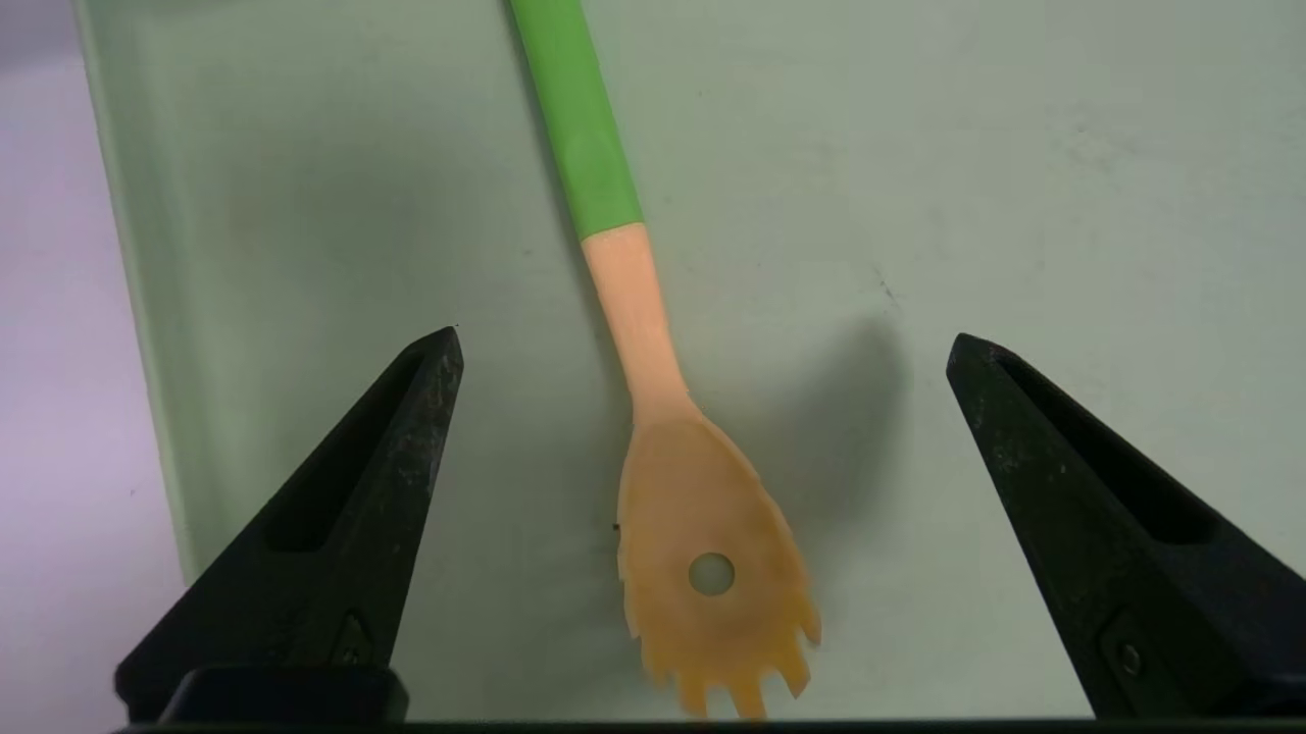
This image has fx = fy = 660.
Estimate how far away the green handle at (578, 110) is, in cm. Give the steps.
Physical size ~ 1.4 cm
Edge pixels: (545, 120), (608, 102)
Size in the image = sqrt((608 - 545)**2 + (120 - 102)**2) = 66 px
Distance from the camera = focal length * physical size / size in the image = 660 * 1.4 / 66 = 14.0 cm
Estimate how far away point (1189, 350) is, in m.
0.143
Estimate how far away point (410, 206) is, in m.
0.149
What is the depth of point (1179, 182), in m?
0.145
